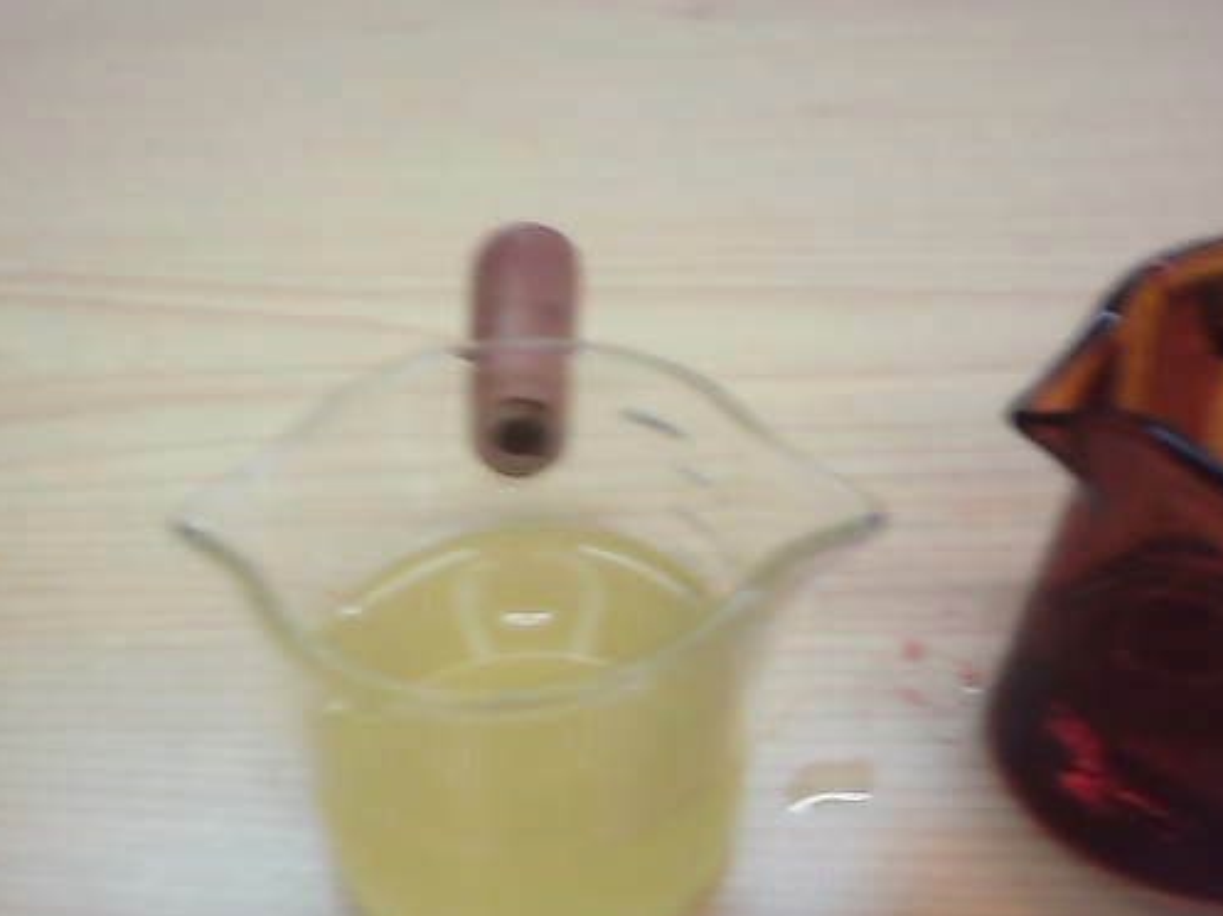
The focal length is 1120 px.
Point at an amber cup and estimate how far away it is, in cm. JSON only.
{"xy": [1138, 567], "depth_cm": 12.6}
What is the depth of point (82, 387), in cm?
24.3
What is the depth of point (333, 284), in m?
0.268
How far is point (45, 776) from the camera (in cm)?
16.9
